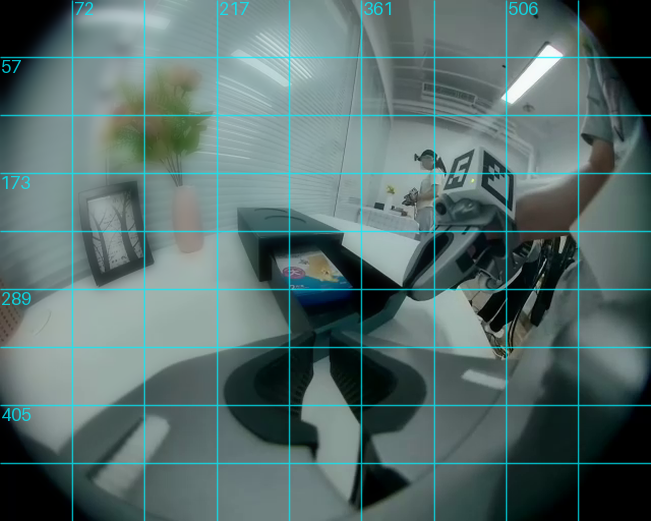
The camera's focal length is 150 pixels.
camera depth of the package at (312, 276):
19 centimeters.
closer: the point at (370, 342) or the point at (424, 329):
The point at (370, 342).
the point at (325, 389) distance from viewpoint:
10 centimeters.
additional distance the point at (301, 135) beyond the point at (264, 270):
33 centimeters.
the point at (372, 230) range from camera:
69 centimeters.
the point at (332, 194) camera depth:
97 centimeters.
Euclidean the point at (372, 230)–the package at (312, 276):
58 centimeters.
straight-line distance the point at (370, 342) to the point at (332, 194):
100 centimeters.
